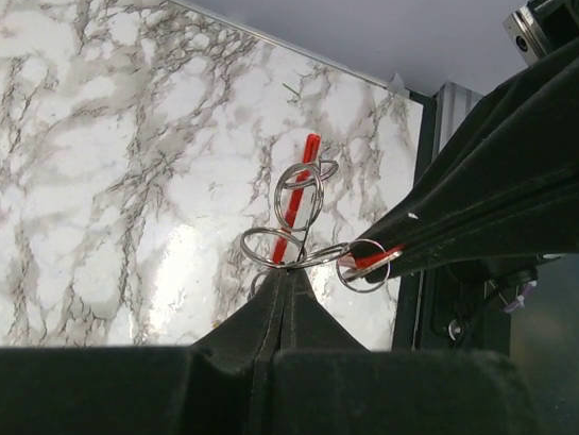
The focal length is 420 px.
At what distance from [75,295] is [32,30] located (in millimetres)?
336

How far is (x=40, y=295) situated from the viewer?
415mm

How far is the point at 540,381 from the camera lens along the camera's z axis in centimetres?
51.4

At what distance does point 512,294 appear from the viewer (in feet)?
1.796

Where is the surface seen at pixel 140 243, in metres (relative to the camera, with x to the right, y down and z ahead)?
(-0.161, 0.028, 0.457)

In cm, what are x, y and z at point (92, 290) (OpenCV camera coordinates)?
(-19.9, 7.5, 42.7)

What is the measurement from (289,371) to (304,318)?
63mm

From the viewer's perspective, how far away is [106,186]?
47.1 cm

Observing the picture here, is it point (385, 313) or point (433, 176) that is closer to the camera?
point (433, 176)

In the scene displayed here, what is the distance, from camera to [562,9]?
0.121 m

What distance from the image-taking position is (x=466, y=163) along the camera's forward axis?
0.350 ft

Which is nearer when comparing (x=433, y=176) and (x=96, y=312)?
(x=433, y=176)

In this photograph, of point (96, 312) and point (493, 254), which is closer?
point (493, 254)

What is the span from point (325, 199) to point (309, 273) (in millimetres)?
102

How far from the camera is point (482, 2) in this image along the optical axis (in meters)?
0.530

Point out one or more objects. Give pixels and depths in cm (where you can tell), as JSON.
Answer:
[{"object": "keyring", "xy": [283, 243]}, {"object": "thin red strip", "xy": [295, 199]}, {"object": "table", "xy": [91, 176], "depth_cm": 47.1}]

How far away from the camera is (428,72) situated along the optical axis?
2.132 ft

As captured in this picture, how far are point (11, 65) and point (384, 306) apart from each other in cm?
52.3
